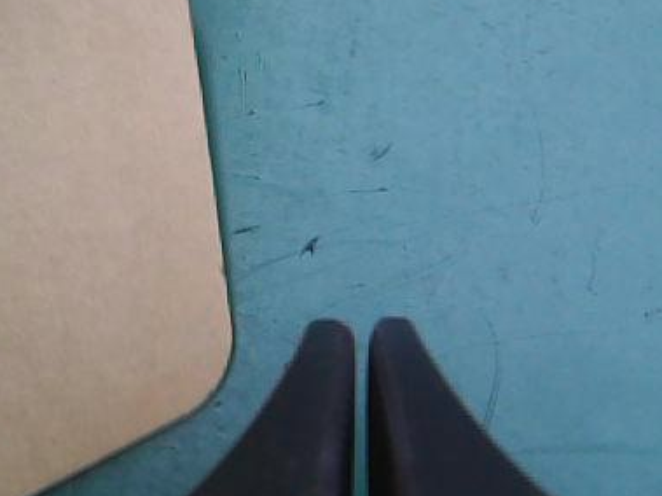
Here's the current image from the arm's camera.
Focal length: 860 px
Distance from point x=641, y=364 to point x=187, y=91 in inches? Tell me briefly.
The vector from point x=187, y=91 to point x=641, y=364 has a length of 5.7 inches.
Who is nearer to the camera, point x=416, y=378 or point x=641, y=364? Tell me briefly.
Of point x=416, y=378 and point x=641, y=364, the lower depth value goes to point x=416, y=378.
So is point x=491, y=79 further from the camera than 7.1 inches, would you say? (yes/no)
yes
